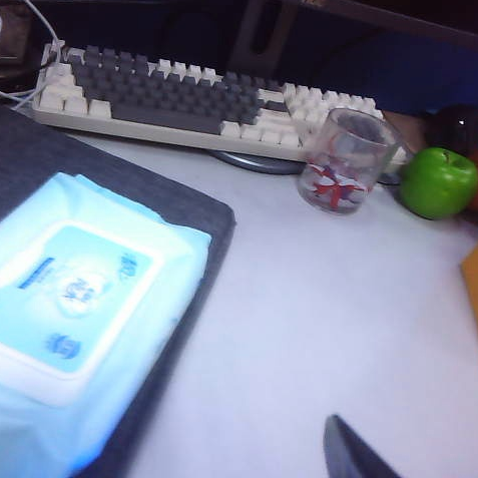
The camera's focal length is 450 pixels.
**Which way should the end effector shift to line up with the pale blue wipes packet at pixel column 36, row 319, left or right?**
left

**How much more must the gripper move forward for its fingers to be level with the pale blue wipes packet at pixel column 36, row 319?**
approx. 10.5 cm

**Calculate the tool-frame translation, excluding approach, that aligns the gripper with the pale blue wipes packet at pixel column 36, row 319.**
left: 6.6 cm and down: 5.9 cm

